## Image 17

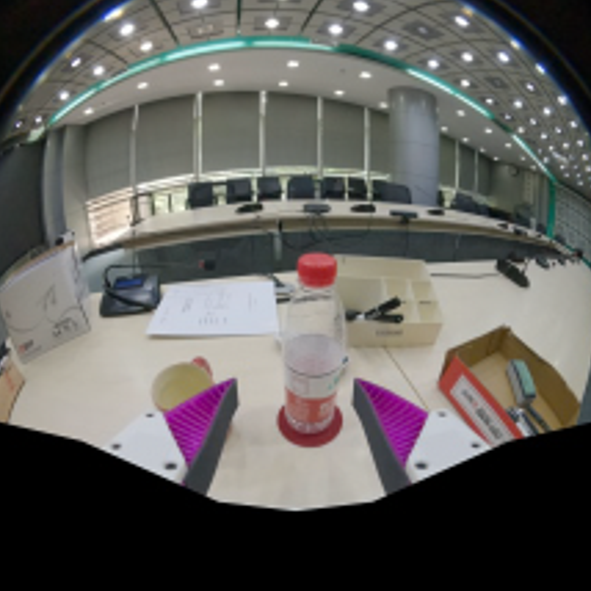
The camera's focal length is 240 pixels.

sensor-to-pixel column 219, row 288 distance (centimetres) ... 62
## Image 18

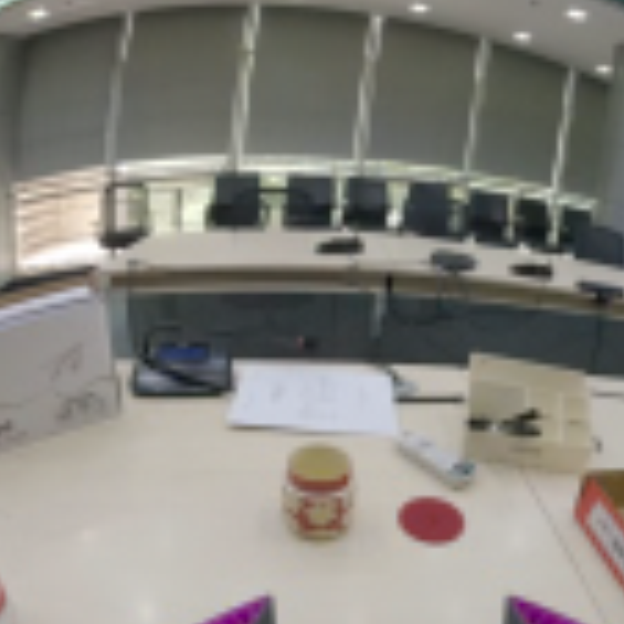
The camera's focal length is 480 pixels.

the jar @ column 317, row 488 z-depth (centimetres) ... 53
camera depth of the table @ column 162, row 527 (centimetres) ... 56
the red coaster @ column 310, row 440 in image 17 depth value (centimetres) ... 27
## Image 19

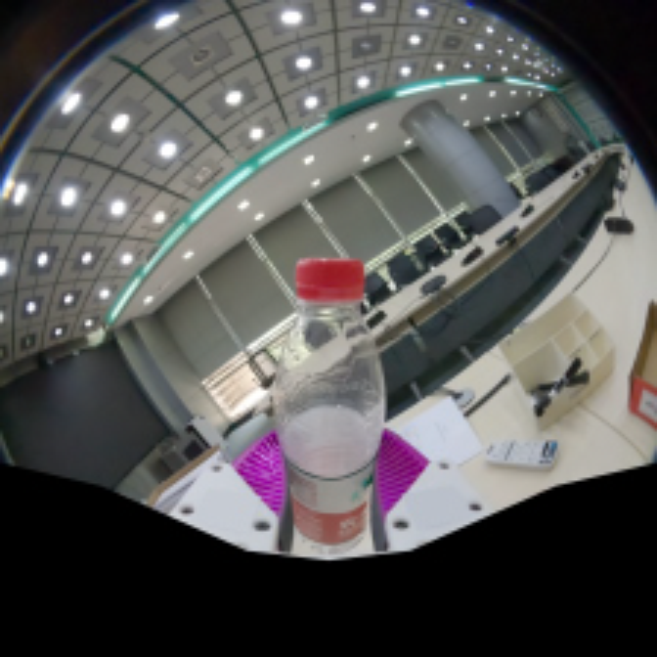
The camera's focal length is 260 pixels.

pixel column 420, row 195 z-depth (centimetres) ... 514
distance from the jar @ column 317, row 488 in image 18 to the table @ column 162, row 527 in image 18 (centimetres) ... 22
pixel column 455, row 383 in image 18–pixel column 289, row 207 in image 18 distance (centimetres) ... 399
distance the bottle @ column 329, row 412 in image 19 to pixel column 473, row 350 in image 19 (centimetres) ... 193
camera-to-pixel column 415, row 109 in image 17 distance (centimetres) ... 285
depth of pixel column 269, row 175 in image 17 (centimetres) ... 472
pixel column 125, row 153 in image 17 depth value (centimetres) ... 324
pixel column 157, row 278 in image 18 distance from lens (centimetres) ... 203
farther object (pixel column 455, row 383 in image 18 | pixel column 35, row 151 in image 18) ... pixel column 35, row 151 in image 18
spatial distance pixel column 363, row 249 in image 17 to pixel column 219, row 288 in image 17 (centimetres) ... 161
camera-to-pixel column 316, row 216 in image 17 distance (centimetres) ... 164
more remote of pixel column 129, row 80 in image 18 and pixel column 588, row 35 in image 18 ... pixel column 129, row 80 in image 18
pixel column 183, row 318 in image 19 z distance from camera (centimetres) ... 483
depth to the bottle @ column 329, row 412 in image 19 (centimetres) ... 9
